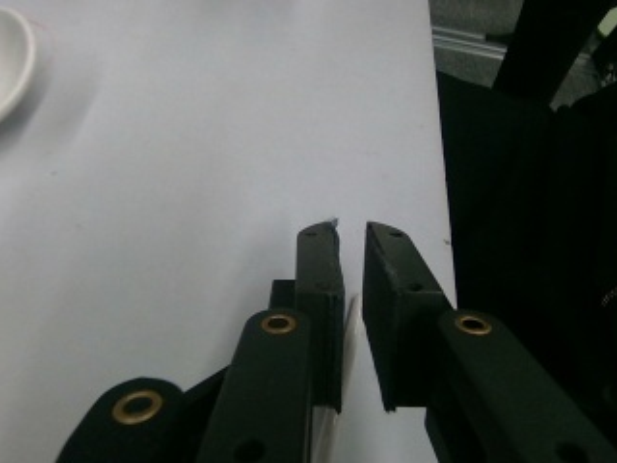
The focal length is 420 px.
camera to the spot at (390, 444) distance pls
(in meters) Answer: ~0.111 m
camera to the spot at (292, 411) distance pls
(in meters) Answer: ~0.050 m
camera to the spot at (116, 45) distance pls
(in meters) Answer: ~0.164 m
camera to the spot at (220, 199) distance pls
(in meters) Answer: ~0.139 m
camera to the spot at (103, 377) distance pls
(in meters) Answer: ~0.110 m
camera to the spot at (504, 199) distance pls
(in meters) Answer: ~0.228 m
